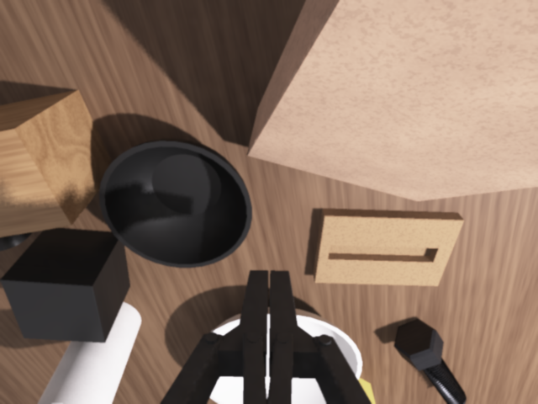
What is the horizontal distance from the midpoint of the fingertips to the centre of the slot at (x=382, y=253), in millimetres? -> 87
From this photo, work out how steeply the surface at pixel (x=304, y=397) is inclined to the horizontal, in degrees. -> 54
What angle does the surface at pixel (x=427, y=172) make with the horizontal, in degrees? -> 53
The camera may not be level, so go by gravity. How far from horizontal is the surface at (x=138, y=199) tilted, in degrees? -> 50
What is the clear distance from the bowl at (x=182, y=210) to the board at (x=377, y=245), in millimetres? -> 52
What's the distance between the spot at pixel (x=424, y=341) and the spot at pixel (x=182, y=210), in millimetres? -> 210
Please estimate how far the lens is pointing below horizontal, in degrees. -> 58
